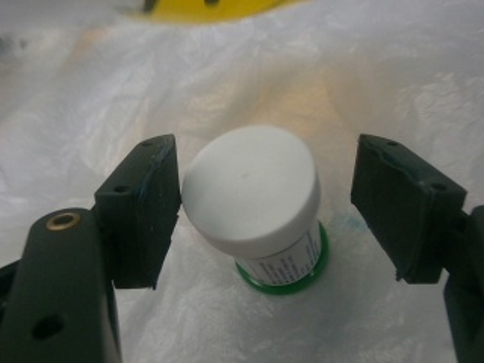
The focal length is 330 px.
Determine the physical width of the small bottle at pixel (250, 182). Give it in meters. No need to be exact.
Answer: Roughly 0.03 m.
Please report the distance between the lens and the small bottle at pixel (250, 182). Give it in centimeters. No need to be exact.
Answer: About 9 cm.
